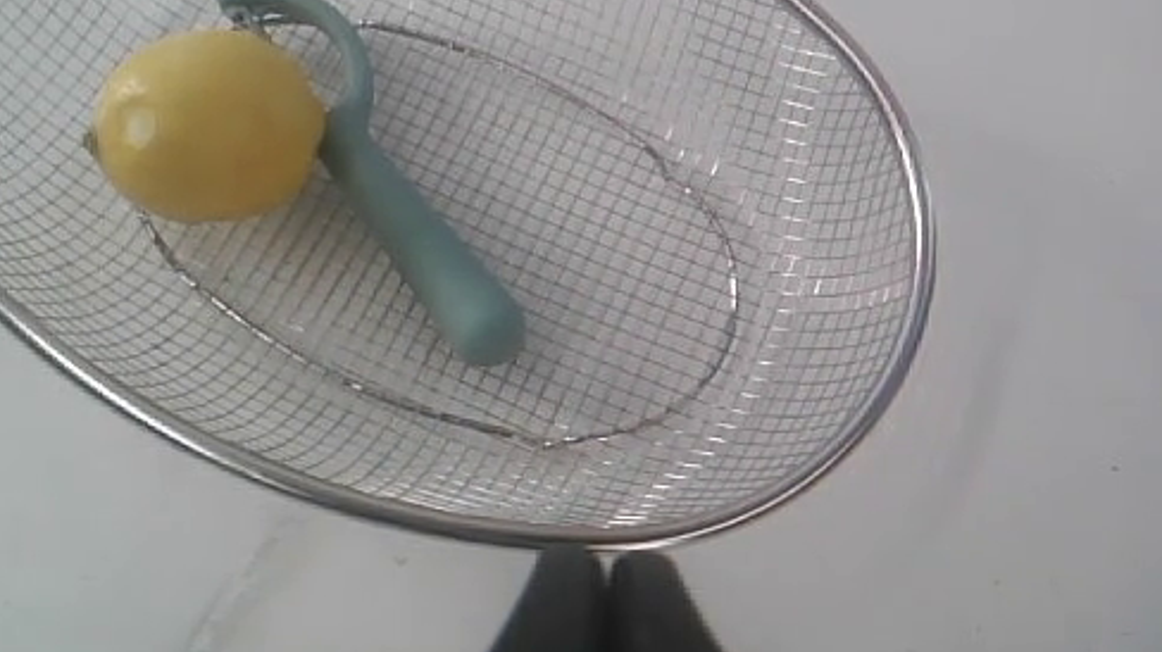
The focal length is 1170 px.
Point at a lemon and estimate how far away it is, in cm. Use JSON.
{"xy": [208, 122], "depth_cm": 33.5}
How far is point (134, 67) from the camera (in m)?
0.34
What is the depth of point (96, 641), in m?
0.34
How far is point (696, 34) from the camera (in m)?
0.39
